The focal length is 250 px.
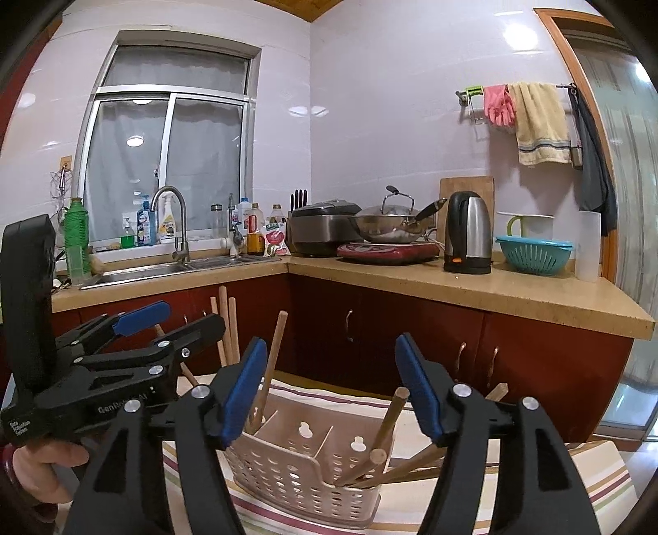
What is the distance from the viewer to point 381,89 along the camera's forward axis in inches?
43.76

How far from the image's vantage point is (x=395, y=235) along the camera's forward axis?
0.846 m

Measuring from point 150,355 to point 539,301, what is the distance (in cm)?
53.7

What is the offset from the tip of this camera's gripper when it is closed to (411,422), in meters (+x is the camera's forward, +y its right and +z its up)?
(0.235, 0.135, -0.210)

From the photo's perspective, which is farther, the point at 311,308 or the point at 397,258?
the point at 311,308

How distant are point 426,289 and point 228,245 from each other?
1043 mm

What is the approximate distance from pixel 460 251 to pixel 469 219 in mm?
88

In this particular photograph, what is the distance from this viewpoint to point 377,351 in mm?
683

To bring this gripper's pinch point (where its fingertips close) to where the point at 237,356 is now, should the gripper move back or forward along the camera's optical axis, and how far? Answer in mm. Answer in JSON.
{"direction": "forward", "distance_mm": 128}

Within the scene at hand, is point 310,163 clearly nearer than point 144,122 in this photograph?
No

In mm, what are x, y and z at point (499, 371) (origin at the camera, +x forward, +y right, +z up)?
(427, 361, -202)

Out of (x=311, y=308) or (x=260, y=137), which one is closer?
(x=311, y=308)

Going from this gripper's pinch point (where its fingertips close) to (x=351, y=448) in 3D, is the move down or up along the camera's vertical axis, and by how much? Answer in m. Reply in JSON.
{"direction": "down", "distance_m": 0.134}

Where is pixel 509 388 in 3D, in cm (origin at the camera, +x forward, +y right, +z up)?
(40.6, 38.8, -24.1)

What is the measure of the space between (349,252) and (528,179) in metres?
0.782

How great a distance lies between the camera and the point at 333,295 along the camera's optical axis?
0.788 m

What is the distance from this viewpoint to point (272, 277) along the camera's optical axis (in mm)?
920

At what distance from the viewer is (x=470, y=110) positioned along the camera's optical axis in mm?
792

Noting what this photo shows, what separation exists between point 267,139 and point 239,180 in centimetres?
32.4

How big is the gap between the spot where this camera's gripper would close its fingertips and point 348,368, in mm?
706

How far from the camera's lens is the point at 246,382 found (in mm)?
88

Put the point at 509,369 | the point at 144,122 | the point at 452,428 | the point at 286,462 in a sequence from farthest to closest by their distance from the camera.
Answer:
the point at 144,122
the point at 509,369
the point at 286,462
the point at 452,428

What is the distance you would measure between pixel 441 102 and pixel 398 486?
1.348 metres

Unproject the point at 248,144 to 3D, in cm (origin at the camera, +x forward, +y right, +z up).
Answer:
(138.1, -52.6, 84.2)

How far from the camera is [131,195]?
1045mm

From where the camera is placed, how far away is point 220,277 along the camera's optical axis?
2.529 ft

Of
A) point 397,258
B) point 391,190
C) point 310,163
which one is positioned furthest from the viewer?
point 310,163
